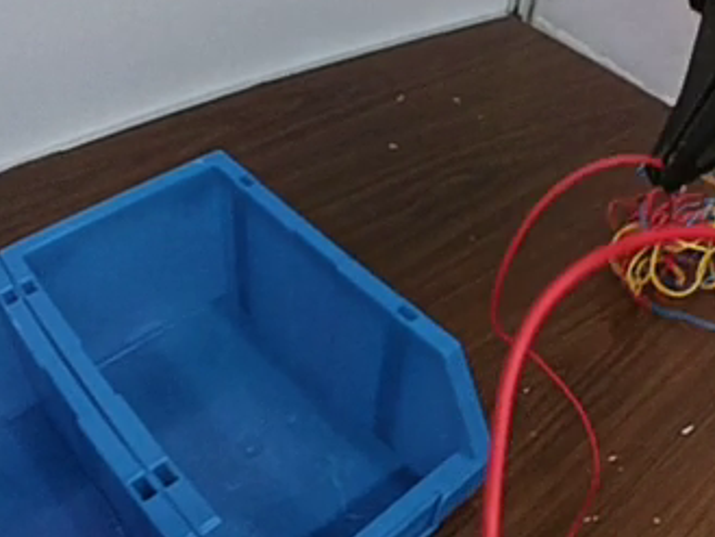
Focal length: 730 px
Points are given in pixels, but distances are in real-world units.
### Judging from the image, how far is the spot at pixel (285,148) from the spot at pixel (296,518)? Roughly is fine. Don't use digits.
thirty-five centimetres

### Compare the spot at pixel (18,198) with the spot at pixel (296,518): which one is closer to the camera?
the spot at pixel (296,518)

### Quick one: depth of the spot at pixel (507,272)? Roughly is fine. Don't use digits.
fifty-five centimetres

